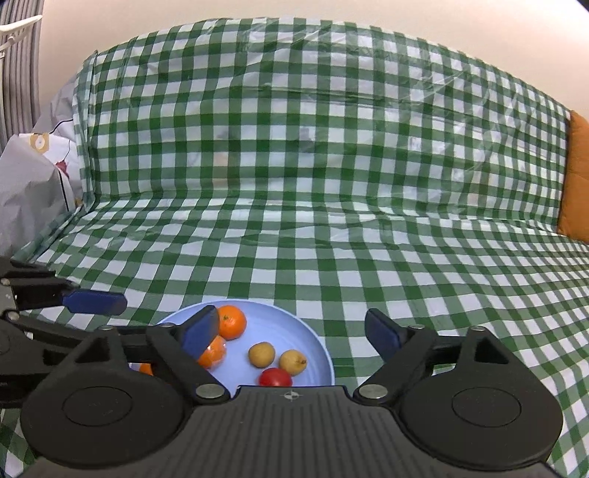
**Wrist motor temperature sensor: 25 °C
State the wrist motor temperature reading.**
25 °C

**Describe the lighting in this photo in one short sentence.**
The scene is brightly and evenly lit.

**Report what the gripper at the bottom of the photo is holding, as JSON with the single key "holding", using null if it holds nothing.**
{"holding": null}

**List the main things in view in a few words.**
Plate, round fruits, checked cloth, black gripper, orange cushion-like object

**i need the depth for the spot at <318, 62>
Answer in a sentence.**
The depth is 51.1 centimeters.

